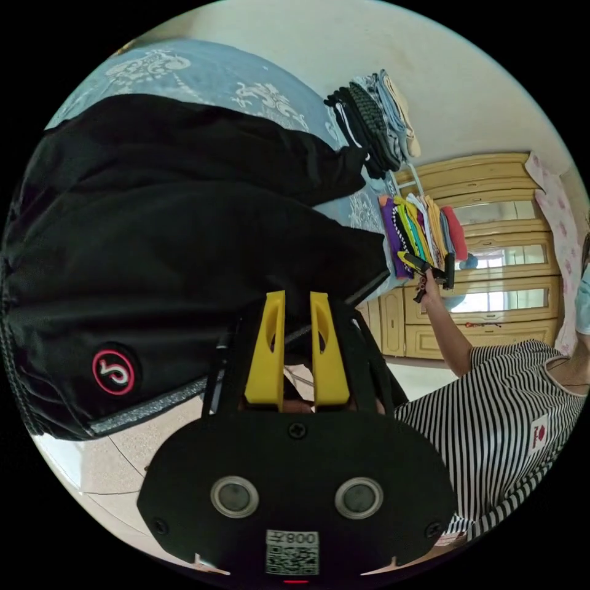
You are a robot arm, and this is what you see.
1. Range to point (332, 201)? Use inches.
17.4
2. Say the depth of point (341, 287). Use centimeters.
40.0
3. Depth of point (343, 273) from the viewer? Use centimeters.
41.3
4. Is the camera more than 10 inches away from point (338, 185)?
yes
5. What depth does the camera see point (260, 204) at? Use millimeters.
247
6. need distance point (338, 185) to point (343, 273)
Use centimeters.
30.3
